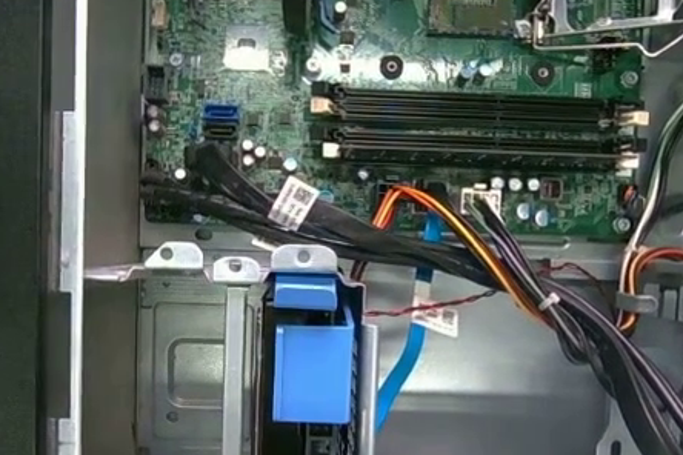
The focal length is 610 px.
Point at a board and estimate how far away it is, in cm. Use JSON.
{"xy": [225, 48], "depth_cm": 29.7}
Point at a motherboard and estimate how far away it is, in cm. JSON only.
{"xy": [340, 42], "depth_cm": 29.8}
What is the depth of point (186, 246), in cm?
16.0
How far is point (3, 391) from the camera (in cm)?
14.6
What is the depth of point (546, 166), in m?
0.298
